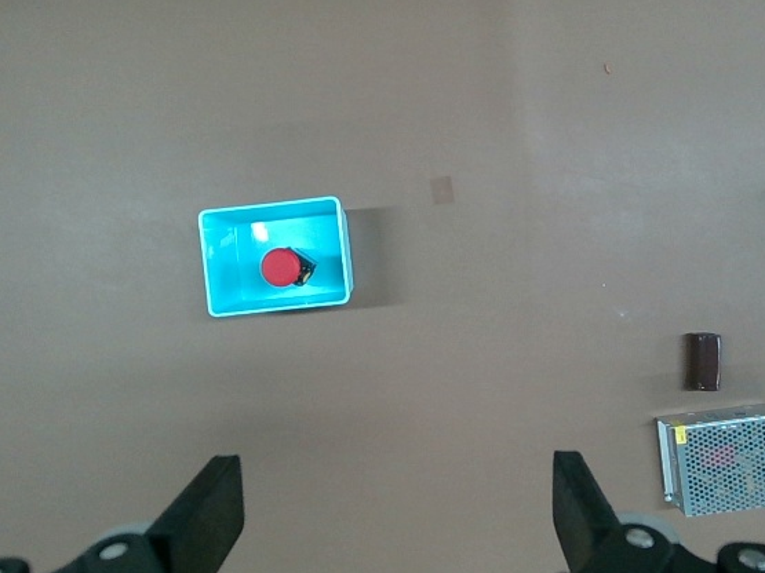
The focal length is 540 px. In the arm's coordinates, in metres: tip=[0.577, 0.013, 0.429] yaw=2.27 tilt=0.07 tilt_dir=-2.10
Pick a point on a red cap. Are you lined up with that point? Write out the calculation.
Red cap: at (281, 265)
Spot straight below the gripper: (435, 312)
Offset right in the image ≈ -0.148 m
Offset up in the image ≈ 0.057 m
Image right, in the arm's axes = (cos(yaw), sin(yaw)) = (cos(2.27), sin(2.27)) = (-0.644, 0.765)
Image up, in the arm's axes = (-sin(yaw), cos(yaw)) = (-0.765, -0.644)
Move = offset right * image right + offset up * image up = -0.148 * (-0.644, 0.765) + 0.057 * (-0.765, -0.644) = (0.052, -0.150) m
Goal = tip + move = (0.577, 0.013) + (0.052, -0.150) = (0.629, -0.137) m
Length of the move = sqrt(0.052^2 + (-0.150)^2) = 0.159 m
Lined up (within 0.02 m)? 0.159 >= 0.02, so no
